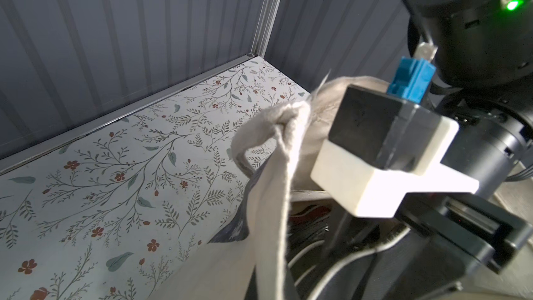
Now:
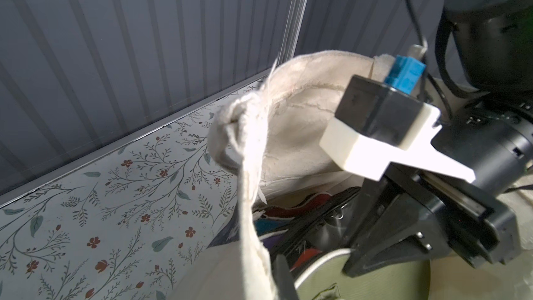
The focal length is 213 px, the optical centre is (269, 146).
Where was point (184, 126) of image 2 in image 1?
[144, 120]
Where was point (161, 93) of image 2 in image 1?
[116, 80]
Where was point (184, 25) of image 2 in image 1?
[143, 2]
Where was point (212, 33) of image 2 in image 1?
[179, 14]
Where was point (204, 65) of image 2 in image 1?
[169, 50]
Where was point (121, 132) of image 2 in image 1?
[63, 126]
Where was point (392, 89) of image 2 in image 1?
moved
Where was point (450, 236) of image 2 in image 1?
moved
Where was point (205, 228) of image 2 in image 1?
[170, 240]
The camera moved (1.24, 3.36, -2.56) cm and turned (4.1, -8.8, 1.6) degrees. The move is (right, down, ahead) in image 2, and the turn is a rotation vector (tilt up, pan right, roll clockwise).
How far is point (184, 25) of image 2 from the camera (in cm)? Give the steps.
In image 1: (143, 2)
Lens distortion: small, but non-square pixels can throw off triangulation
Depth by eye: about 44.6 cm
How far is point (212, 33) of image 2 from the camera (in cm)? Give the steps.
In image 1: (179, 14)
Lens distortion: small, but non-square pixels can throw off triangulation
Depth by eye: about 51.4 cm
